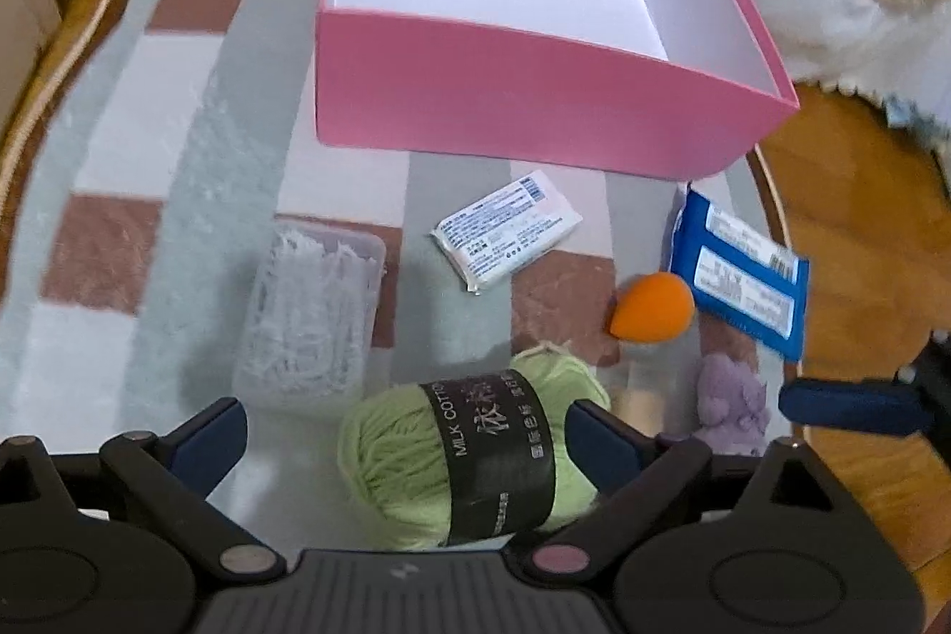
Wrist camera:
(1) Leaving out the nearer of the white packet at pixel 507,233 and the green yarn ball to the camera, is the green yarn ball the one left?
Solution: No
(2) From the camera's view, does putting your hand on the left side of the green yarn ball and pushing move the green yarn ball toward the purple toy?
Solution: Yes
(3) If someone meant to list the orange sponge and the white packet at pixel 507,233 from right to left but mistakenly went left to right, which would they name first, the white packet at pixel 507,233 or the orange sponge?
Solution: The white packet
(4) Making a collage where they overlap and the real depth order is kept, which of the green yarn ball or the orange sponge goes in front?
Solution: The green yarn ball
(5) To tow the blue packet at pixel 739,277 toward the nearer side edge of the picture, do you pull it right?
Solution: Yes
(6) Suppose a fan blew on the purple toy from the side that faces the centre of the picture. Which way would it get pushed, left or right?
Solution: Right
